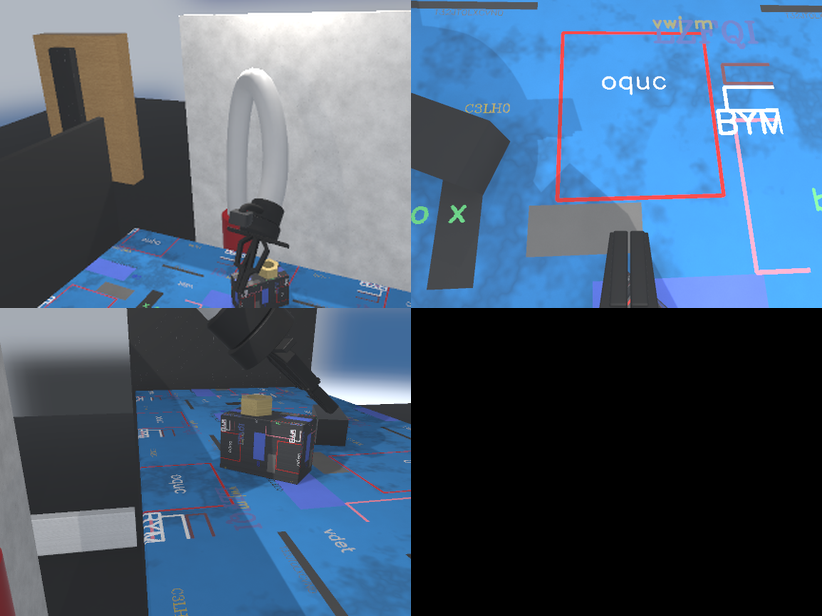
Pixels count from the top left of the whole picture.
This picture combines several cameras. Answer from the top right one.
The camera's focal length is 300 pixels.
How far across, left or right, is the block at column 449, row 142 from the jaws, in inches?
Left: 4.6 in
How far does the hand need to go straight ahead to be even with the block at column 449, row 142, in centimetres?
About 6.7 cm
